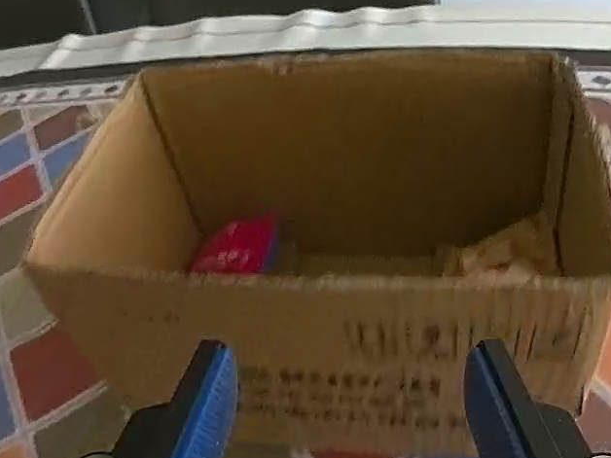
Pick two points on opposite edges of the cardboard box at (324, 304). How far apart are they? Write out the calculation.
True size ~ 19.4 cm
Edges: (319, 56), (328, 447)
Apparent size = sqrt((328 - 319)**2 + (447 - 56)**2) = 391 px
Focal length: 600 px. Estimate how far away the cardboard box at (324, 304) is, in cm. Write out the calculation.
Depth = focal length * true size / apparent size = 600 * 19.4 / 391 = 29.8 cm
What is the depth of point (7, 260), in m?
0.441
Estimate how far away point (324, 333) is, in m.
0.203
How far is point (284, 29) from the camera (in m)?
0.654
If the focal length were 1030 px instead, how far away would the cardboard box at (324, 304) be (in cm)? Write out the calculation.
Depth = focal length * true size / apparent size = 1030 * 19.4 / 391 = 51.1 cm
